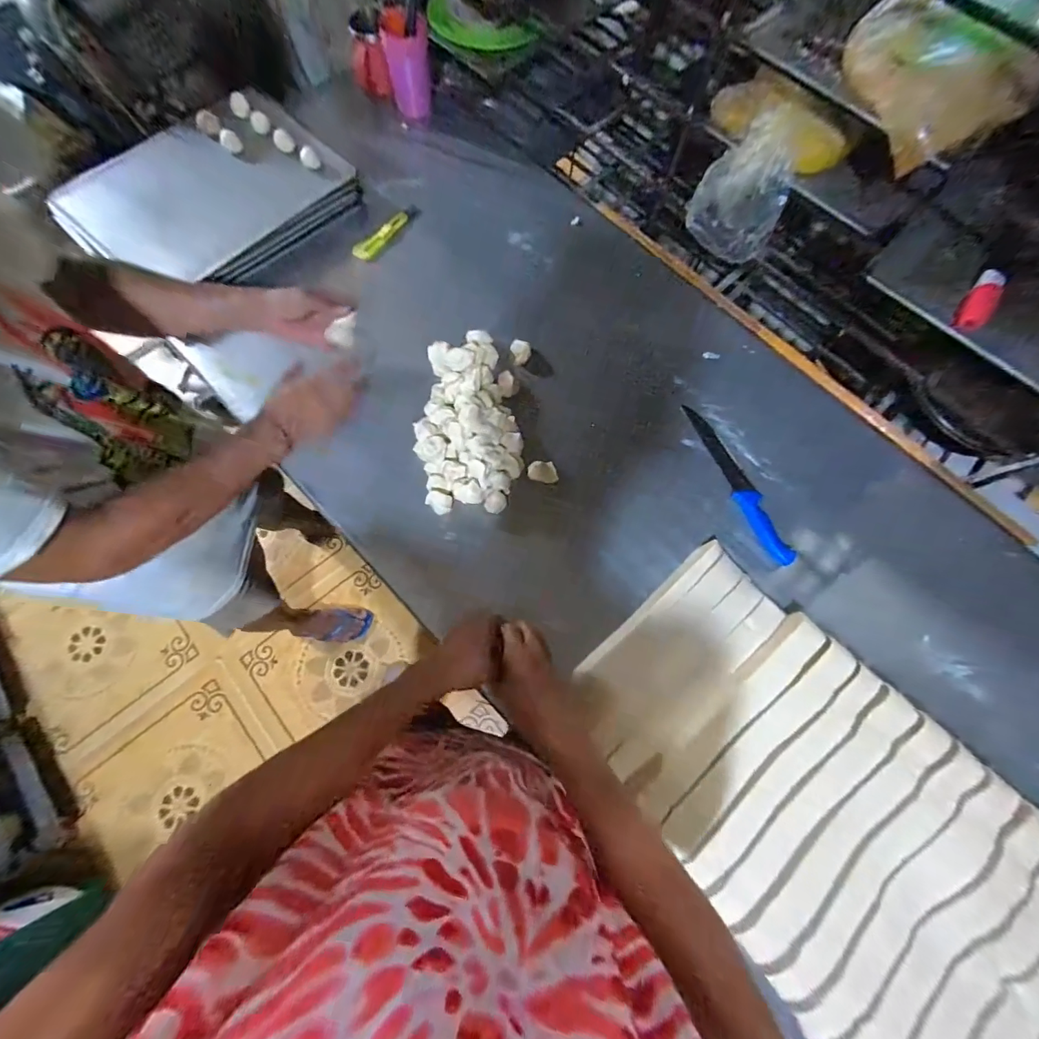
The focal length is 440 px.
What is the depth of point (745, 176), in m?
0.651
